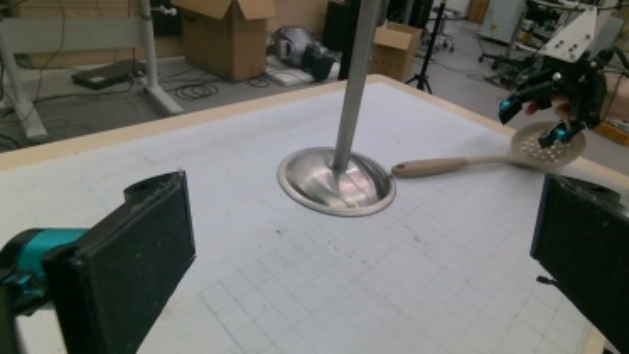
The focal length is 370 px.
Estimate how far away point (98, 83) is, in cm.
198.4
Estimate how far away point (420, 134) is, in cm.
62.5
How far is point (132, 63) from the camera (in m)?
2.205
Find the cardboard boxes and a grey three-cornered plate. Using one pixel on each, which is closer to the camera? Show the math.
Cardboard boxes: at (225, 31), depth ≈ 221.4 cm
Grey three-cornered plate: at (577, 37), depth ≈ 46.3 cm
Depths: 46.3 < 221.4
Closer to the camera: grey three-cornered plate
